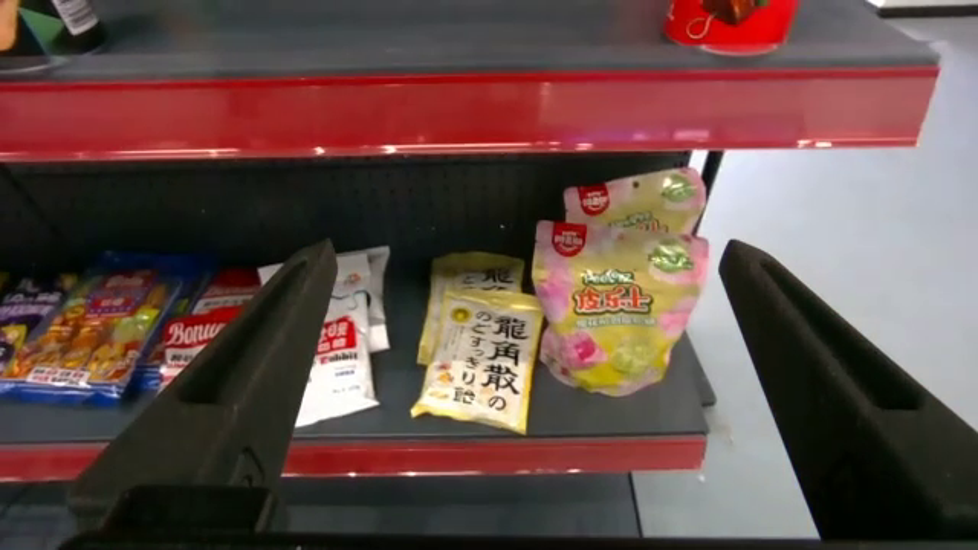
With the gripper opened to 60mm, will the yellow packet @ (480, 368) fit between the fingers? No
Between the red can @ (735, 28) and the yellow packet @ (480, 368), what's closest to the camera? The red can is nearer.
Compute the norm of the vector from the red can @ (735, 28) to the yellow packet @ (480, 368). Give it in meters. My estimate is 0.436m.
